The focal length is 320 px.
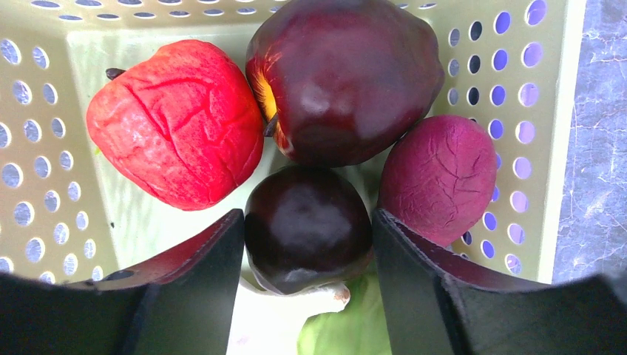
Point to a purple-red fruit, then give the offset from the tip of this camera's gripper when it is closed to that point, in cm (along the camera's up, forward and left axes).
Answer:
(439,178), offset (1.7, -2.5, -5.2)

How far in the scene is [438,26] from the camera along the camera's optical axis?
174mm

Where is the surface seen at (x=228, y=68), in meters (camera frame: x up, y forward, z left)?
(0.042, 0.122, 0.032)

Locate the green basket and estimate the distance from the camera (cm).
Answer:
[45, 148], 13.2 cm

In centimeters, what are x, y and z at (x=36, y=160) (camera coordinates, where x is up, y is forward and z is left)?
(0.7, 12.7, 11.1)

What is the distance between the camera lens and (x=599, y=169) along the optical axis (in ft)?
0.741

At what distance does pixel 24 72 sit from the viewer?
0.402 feet

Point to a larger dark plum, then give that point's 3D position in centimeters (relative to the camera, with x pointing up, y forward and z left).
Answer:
(344, 78), at (3.5, 11.0, -1.1)

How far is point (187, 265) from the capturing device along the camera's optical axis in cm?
8.2

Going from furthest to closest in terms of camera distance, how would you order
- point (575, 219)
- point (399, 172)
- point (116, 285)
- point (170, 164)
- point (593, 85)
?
point (575, 219) → point (593, 85) → point (399, 172) → point (170, 164) → point (116, 285)

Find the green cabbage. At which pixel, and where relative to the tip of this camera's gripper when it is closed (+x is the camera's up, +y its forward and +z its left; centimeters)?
(347, 328), offset (-5.5, 0.3, -1.9)

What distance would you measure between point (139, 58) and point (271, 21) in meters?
0.083

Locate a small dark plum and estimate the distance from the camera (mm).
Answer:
(307, 222), 127 mm

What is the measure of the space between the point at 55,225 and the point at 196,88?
88mm

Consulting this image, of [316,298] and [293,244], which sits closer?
[293,244]

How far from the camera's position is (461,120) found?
126 mm

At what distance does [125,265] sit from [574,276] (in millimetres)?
318

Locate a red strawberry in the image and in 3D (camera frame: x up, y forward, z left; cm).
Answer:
[177, 122], at (2.0, 11.2, 4.7)

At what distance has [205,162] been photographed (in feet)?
0.392

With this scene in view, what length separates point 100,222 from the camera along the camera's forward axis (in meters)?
0.168

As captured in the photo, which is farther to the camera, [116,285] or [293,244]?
[293,244]

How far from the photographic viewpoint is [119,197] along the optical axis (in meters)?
0.173

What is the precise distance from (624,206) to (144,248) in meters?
0.335
